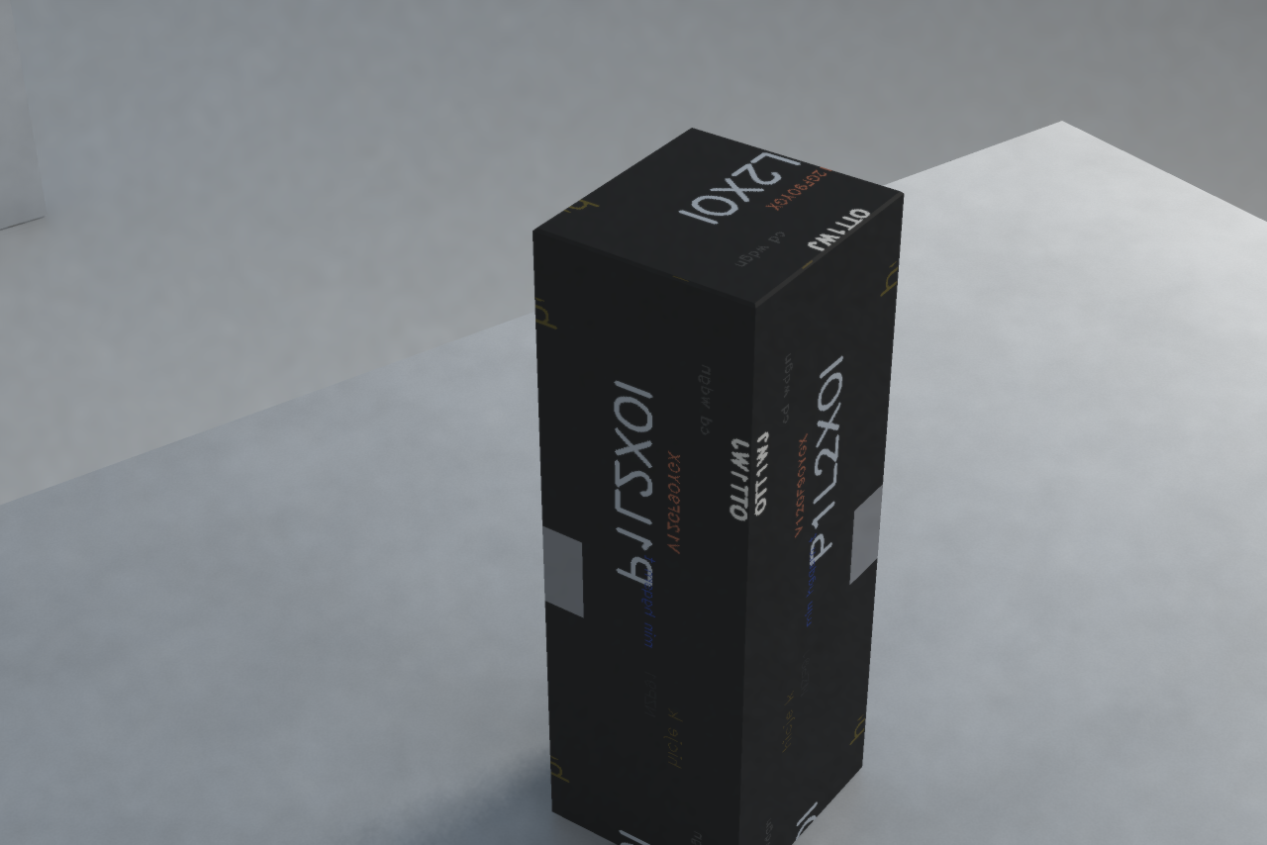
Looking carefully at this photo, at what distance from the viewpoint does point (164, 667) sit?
28.98 inches

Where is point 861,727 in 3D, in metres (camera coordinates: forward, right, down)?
(0.681, 0.071, 0.096)

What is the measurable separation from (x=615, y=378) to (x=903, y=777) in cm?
19.5

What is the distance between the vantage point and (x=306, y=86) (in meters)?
2.774

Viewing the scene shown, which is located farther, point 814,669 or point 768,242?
point 814,669

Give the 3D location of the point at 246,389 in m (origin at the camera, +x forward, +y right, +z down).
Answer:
(2.181, -0.387, -0.033)

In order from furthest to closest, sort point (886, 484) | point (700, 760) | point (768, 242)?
point (886, 484) → point (700, 760) → point (768, 242)

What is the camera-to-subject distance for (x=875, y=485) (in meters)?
0.627

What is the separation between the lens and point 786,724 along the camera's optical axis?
630 mm

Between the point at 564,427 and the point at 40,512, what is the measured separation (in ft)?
0.987

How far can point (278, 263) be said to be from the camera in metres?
2.394

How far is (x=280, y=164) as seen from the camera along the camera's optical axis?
2.592 metres

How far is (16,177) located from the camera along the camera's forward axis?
2436 mm

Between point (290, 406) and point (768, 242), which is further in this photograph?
point (290, 406)

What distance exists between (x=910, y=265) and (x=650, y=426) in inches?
16.35

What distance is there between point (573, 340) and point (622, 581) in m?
0.075

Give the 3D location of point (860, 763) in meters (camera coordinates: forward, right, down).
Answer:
(0.690, 0.072, 0.108)

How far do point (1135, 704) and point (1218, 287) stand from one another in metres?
0.287

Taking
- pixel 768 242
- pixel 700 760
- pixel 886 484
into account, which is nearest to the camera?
pixel 768 242

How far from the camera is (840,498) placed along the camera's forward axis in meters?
0.610

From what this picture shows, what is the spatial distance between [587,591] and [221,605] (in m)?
0.198

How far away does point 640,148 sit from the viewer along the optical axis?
2.623 metres

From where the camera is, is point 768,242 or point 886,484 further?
point 886,484
